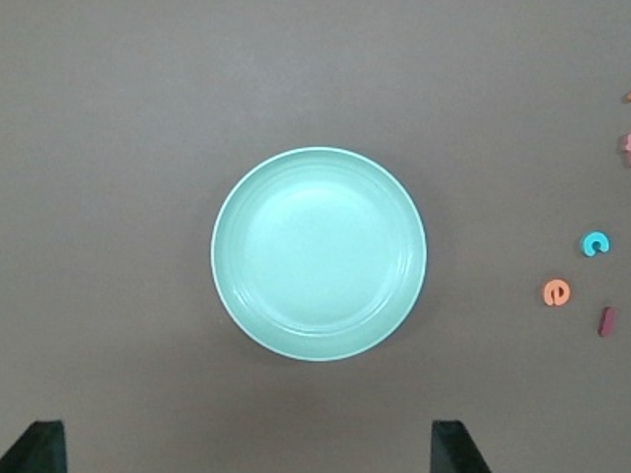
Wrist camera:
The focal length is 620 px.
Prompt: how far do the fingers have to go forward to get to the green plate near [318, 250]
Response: I'd say 42.3 cm.

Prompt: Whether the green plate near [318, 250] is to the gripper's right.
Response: yes

